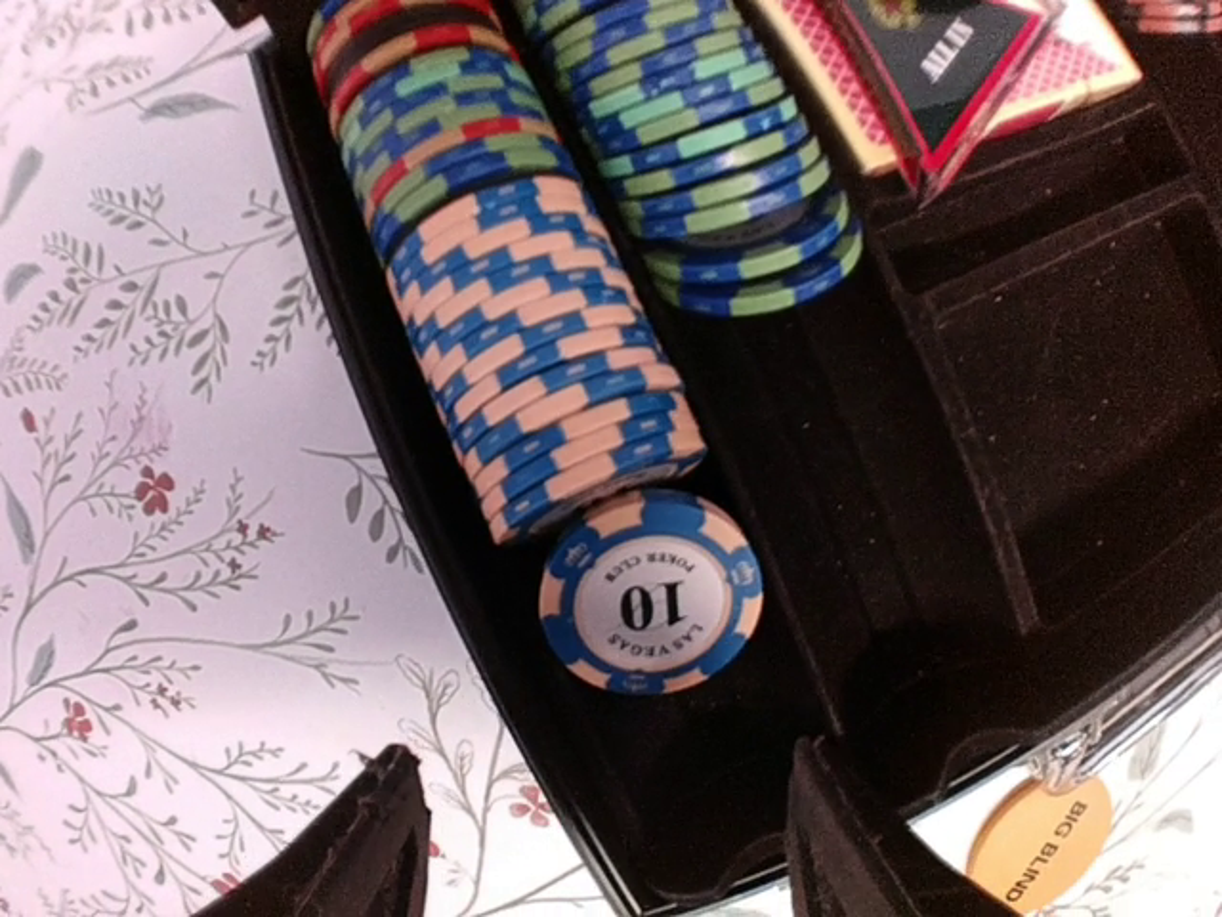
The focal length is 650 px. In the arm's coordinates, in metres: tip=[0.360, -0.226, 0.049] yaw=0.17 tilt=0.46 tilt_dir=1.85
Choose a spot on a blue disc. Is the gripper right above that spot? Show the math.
Blue disc: at (652, 593)
Spot straight below the gripper: (614, 725)
Error right in the image ≈ 0.007 m
Error up in the image ≈ 0.027 m
Image right, in the arm's axes = (cos(yaw), sin(yaw)) = (cos(0.17), sin(0.17)) = (0.986, 0.169)
Image up, in the arm's axes = (-sin(yaw), cos(yaw)) = (-0.169, 0.986)
Move = error right × image right + error up × image up = 0.007 × (0.986, 0.169) + 0.027 × (-0.169, 0.986) = (0.002, 0.028) m
Target = tip + move = (0.360, -0.226) + (0.002, 0.028) = (0.362, -0.198) m
Length of the move = √(0.002² + 0.028²) = 0.028 m
Lined up (within 0.02 m)? 0.028 ≥ 0.02, so no
